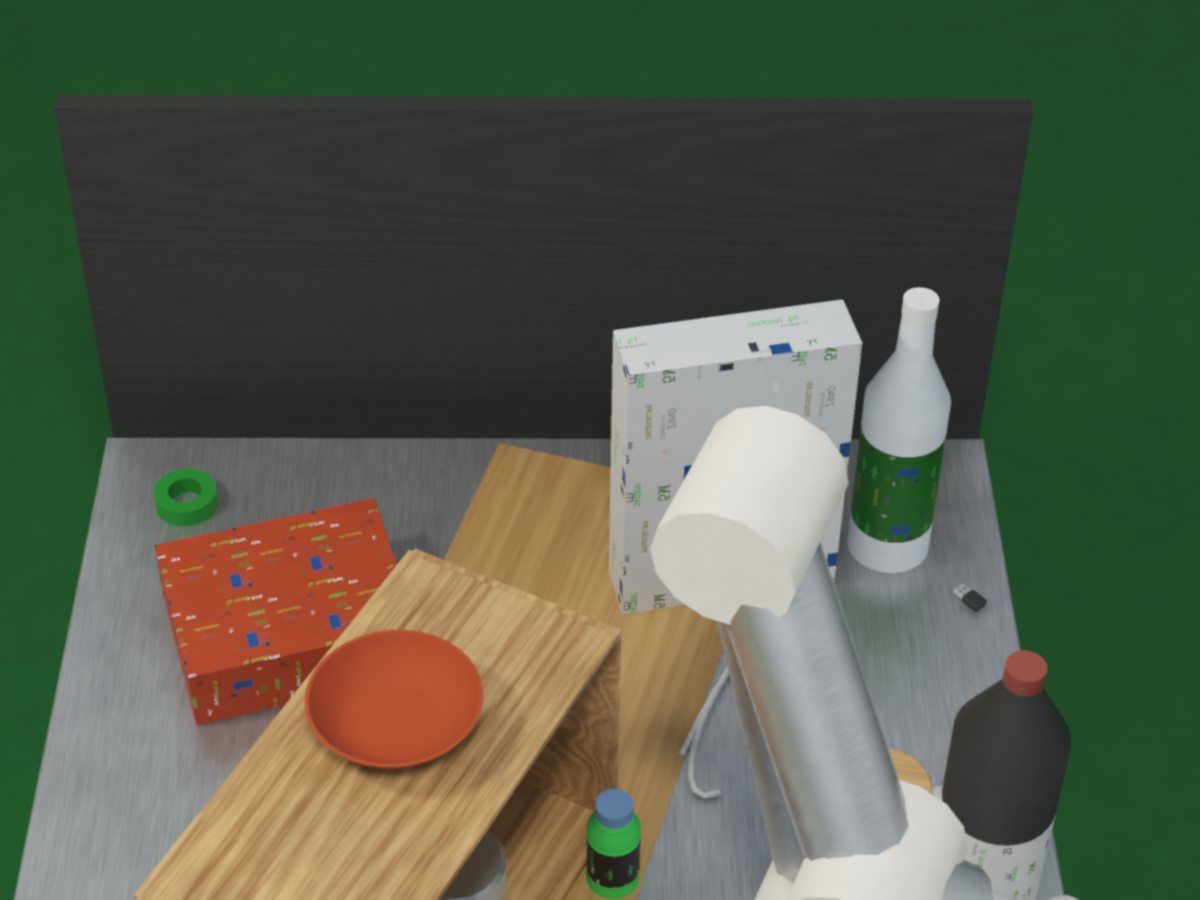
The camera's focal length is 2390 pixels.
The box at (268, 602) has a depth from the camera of 6.9 ft.
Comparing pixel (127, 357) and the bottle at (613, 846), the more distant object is pixel (127, 357).
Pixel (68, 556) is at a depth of 10.5 ft.
